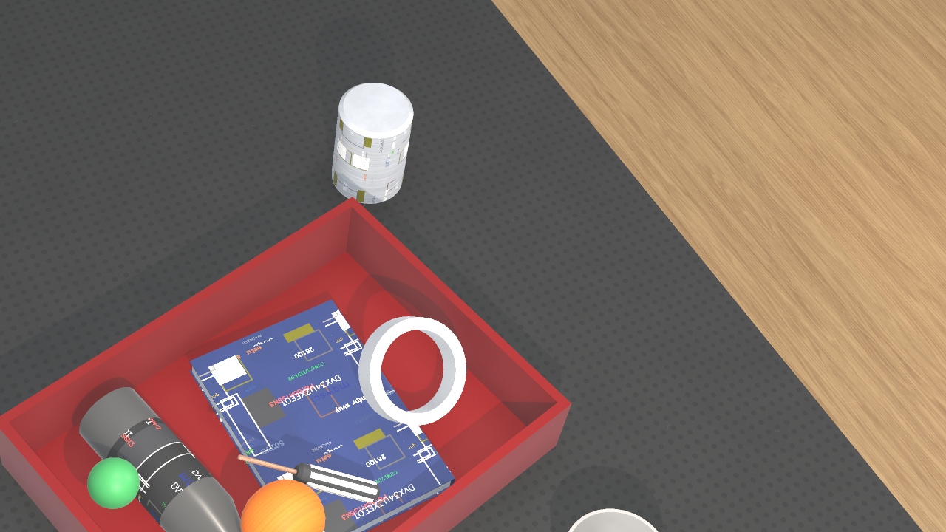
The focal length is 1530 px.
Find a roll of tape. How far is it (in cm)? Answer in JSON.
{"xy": [449, 377], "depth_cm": 140.7}
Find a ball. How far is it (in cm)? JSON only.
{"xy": [113, 482], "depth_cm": 126.2}
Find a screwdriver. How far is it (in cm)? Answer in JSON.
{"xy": [327, 480], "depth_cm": 129.9}
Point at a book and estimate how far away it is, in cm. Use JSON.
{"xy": [318, 416], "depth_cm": 139.3}
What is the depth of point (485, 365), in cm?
143.9
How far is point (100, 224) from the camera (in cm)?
151.1
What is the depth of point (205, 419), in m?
1.395
